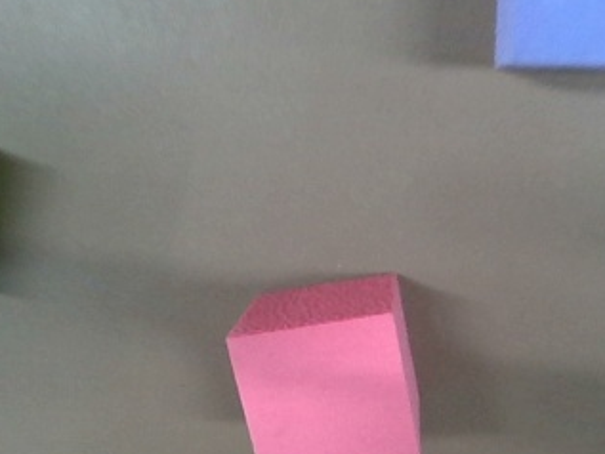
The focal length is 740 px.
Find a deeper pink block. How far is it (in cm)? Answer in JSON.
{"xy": [321, 363], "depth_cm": 26.5}
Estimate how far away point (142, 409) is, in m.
0.336
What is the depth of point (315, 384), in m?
0.267
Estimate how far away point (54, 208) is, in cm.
31.7
